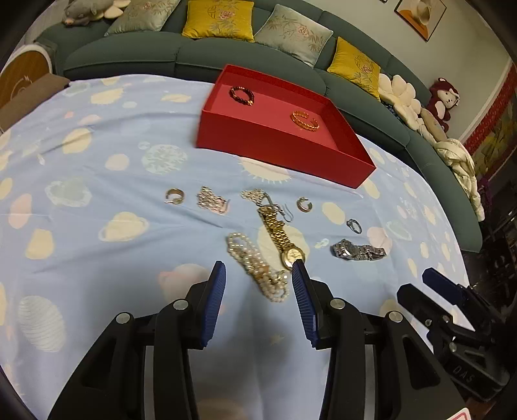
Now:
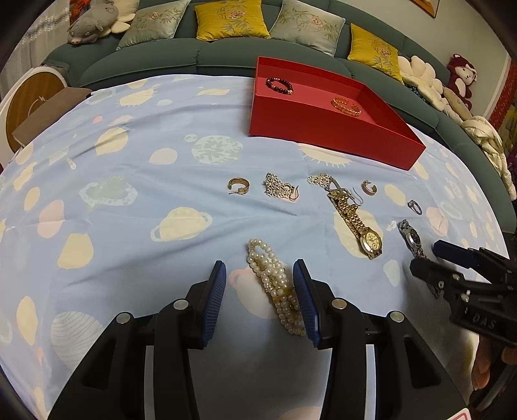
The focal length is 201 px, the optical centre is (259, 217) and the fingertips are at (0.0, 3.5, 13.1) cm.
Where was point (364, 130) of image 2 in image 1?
[311, 149]
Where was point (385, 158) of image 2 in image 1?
[331, 176]
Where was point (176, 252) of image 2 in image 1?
[117, 251]
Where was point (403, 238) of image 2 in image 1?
[334, 255]
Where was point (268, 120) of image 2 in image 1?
[215, 135]
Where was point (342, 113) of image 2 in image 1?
[295, 130]
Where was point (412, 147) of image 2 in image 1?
[361, 167]
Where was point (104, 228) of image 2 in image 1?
[63, 226]
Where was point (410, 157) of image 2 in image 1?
[359, 177]
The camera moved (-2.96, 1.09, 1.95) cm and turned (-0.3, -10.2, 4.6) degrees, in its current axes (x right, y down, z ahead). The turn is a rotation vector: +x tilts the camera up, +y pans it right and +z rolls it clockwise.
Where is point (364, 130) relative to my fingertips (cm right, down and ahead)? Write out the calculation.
Same point in image 1: (311, 149)
Lens distortion: too large to triangulate
Depth by eye ≈ 18.8 cm
Right of the camera ≈ 11.8 cm
Down from the camera ≈ -9.7 cm
From the fingertips = (right, down, depth) − fingertips = (11.8, -9.7, 18.8) − (0.0, 3.5, 13.1) = (11.8, -13.2, 5.7) cm
Between the fingers? no
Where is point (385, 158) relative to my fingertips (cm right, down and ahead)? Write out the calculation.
Same point in image 1: (331, 176)
Lens distortion: too large to triangulate
Depth by eye ≈ 21.8 cm
Right of the camera ≈ 16.5 cm
Down from the camera ≈ -7.7 cm
From the fingertips = (right, down, depth) − fingertips = (16.5, -7.7, 21.8) − (0.0, 3.5, 13.1) = (16.5, -11.2, 8.7) cm
Between the fingers? no
